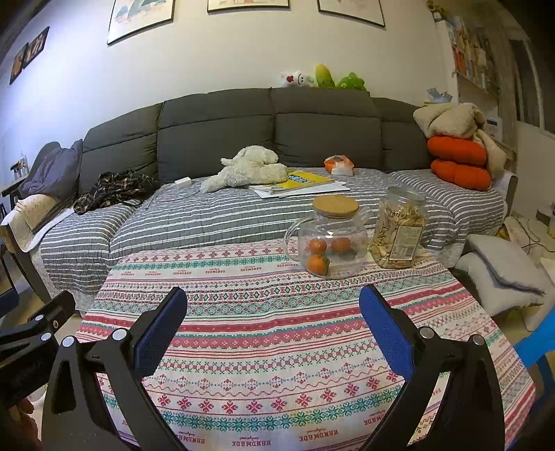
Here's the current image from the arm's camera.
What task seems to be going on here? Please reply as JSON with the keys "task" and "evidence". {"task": "unclear, possibly about to handle something on the table", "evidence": "two black gripper fingers are over a patterned tablecloth with nothing between them, and two clear containers stand further back"}
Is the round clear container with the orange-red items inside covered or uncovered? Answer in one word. Covered
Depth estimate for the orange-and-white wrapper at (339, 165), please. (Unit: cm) about 80.5 centimetres
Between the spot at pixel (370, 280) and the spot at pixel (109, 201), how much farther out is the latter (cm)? about 29.7 centimetres
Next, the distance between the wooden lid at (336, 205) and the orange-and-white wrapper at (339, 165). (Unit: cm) about 52.0 centimetres
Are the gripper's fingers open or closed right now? Open, with a wide gap
